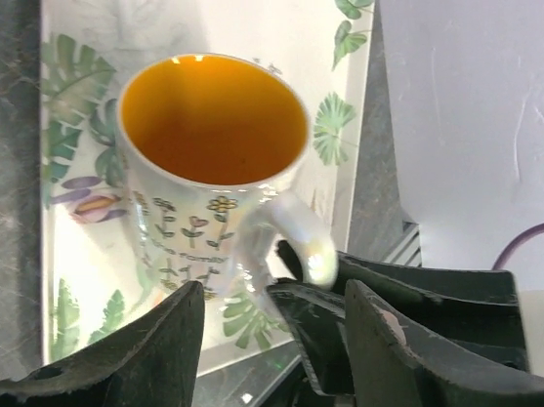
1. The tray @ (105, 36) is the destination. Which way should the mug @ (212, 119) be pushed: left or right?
left
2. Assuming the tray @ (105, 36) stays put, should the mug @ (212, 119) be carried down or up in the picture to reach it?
up
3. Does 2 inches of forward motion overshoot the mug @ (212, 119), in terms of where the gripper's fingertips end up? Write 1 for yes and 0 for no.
0
